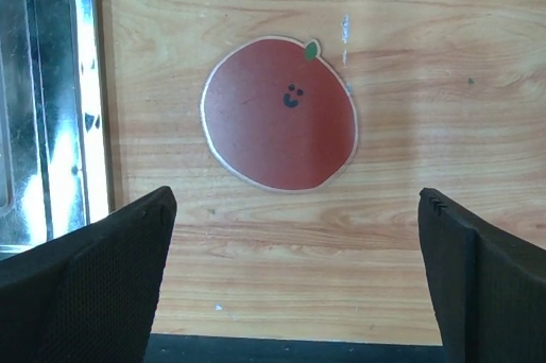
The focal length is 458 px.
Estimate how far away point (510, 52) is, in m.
0.237
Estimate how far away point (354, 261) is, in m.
0.259
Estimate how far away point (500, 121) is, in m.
0.242
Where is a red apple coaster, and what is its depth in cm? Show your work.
Position in the image: (279, 114)
Edge pixels: (232, 52), (322, 182)
Size in the image = sqrt((322 - 232)^2 + (182 - 52)^2) = 158 px
Actual size: about 8.6 cm
Distance = focal length * actual size / size in the image = 458 * 8.6 / 158 = 24.9 cm
